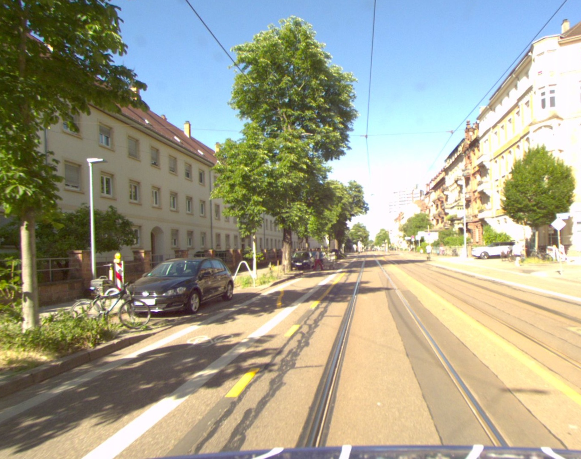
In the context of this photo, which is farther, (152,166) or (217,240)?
(217,240)

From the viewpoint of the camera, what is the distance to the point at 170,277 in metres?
12.4

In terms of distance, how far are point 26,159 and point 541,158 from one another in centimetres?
3245

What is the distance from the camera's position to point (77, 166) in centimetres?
2321

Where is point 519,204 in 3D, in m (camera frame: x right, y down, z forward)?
(18.20, -1.99, 28.44)

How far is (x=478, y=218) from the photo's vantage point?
168 feet

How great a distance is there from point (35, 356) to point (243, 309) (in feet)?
19.6

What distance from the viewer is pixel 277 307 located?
11625 millimetres

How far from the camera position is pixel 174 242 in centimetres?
3308

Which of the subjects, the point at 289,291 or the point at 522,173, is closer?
the point at 289,291

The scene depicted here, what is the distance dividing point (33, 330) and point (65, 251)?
10286 millimetres

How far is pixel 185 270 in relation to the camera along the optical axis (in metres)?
13.4

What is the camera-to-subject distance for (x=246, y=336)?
7.87 m

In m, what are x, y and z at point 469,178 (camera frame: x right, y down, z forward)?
(28.90, -8.16, 59.00)

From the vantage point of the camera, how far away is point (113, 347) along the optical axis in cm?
748

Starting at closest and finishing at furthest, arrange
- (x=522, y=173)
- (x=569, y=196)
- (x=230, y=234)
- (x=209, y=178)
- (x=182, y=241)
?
(x=569, y=196), (x=522, y=173), (x=182, y=241), (x=209, y=178), (x=230, y=234)

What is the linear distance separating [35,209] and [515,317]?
30.5 feet

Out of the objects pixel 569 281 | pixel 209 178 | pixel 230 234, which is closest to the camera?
pixel 569 281

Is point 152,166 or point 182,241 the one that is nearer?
point 152,166

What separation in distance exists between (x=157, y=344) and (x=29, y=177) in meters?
3.60

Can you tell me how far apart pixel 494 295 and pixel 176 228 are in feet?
87.0

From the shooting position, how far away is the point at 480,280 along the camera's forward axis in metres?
16.8

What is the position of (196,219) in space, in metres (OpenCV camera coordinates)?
(-8.08, -0.76, 36.74)
